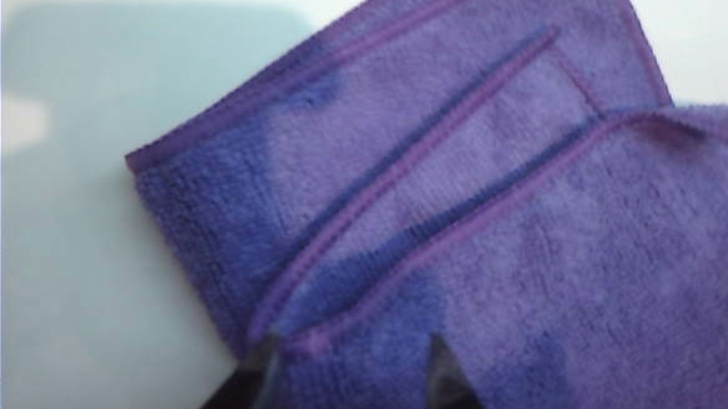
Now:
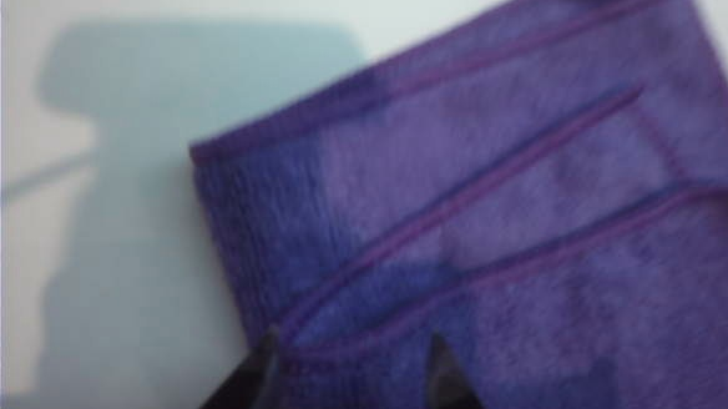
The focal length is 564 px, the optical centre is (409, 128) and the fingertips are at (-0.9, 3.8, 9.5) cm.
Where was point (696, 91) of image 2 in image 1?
[604, 27]
